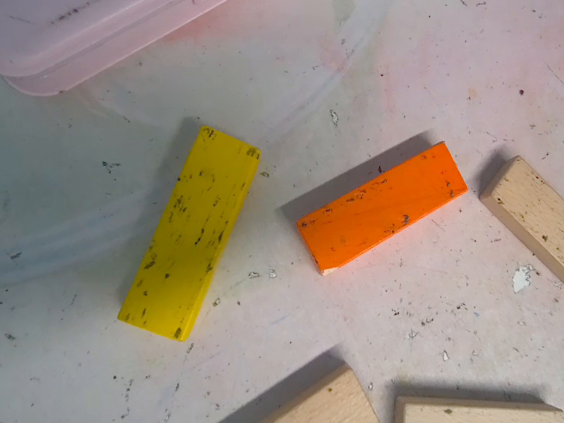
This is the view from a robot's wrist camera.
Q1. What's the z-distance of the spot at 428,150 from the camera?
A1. 20.9 cm.

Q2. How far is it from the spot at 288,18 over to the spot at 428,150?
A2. 10.0 cm.

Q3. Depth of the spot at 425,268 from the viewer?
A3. 21.8 cm.

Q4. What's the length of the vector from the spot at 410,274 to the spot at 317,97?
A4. 10.1 cm.

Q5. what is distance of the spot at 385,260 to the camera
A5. 21.7 cm.

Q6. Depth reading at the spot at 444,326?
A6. 21.5 cm.

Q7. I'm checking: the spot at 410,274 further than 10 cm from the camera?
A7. Yep.

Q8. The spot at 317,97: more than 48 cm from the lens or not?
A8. Nope.

